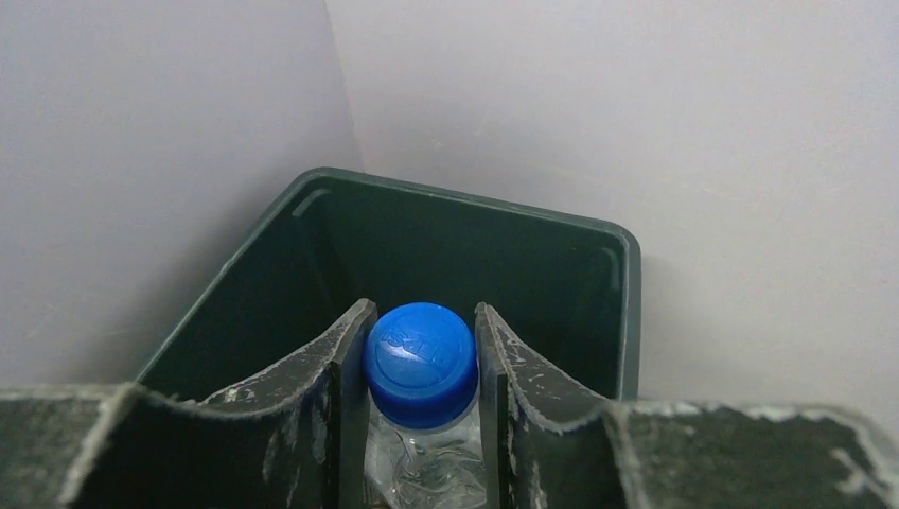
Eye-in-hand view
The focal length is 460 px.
Estimate depth: the blue cap. I need it in centimetres. 11.5 cm
